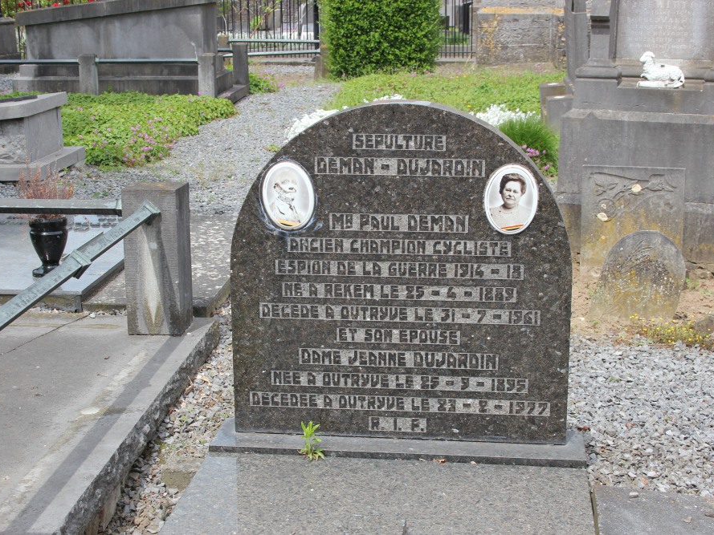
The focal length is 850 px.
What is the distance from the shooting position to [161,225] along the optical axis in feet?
13.7

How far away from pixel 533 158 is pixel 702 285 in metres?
3.06

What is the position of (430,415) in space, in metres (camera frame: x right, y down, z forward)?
(0.29, 0.57, 3.31)

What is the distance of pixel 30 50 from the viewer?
13.9 metres

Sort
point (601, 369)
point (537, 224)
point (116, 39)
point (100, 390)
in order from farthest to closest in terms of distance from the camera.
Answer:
point (116, 39) > point (601, 369) > point (100, 390) > point (537, 224)

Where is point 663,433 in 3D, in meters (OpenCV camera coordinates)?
(1.36, 0.74, 3.77)

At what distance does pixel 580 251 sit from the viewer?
6.27 m

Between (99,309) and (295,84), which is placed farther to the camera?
(295,84)

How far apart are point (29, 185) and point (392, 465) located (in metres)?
4.36

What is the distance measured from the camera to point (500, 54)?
53.6ft

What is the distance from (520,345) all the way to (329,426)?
2.65 ft

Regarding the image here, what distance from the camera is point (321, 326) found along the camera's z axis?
3295 millimetres

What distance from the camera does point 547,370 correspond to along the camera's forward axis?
10.6ft

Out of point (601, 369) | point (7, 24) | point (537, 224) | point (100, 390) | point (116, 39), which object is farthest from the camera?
point (7, 24)

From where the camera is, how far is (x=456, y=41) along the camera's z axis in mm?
20500

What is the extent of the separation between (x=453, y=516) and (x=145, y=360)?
1.85 metres

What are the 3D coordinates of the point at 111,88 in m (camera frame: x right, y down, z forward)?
(-3.78, -2.76, 13.19)

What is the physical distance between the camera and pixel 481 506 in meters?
2.90

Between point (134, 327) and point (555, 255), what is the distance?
2.28 meters

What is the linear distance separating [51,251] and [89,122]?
6.03 meters

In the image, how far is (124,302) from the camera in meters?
4.82

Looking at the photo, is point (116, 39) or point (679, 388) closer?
point (679, 388)

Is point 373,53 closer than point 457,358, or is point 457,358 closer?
point 457,358
